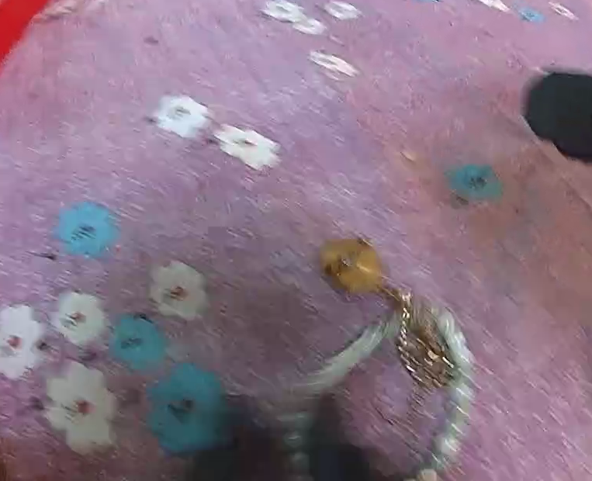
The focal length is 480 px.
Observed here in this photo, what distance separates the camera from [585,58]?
0.26 meters

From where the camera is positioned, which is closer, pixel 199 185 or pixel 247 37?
pixel 199 185

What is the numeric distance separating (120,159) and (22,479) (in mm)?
129

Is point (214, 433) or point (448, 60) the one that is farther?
point (448, 60)

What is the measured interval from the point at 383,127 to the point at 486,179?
0.05 meters

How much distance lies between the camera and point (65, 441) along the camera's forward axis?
11.9 centimetres

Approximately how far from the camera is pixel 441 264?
0.518 ft

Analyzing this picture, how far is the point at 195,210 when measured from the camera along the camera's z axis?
0.560 feet

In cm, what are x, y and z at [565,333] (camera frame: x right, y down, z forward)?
(9.2, 2.9, 14.2)

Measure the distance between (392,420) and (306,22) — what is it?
0.22 metres

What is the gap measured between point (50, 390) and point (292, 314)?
0.08 m

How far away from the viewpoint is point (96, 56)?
239 millimetres

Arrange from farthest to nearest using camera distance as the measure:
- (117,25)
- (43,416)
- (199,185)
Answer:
(117,25), (199,185), (43,416)

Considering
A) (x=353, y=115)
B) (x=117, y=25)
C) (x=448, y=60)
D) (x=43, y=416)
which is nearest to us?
(x=43, y=416)

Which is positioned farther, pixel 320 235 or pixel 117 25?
pixel 117 25

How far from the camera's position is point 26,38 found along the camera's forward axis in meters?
0.26

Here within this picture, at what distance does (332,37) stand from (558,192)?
0.471 feet

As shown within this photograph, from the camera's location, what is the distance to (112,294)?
5.88 inches

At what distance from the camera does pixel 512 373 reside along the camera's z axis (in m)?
0.13

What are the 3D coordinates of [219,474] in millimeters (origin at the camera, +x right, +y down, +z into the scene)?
(-15, 46, 85)

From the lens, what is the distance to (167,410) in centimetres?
12.7

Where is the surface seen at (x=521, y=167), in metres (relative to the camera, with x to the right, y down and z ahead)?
(0.097, -0.033, 0.188)
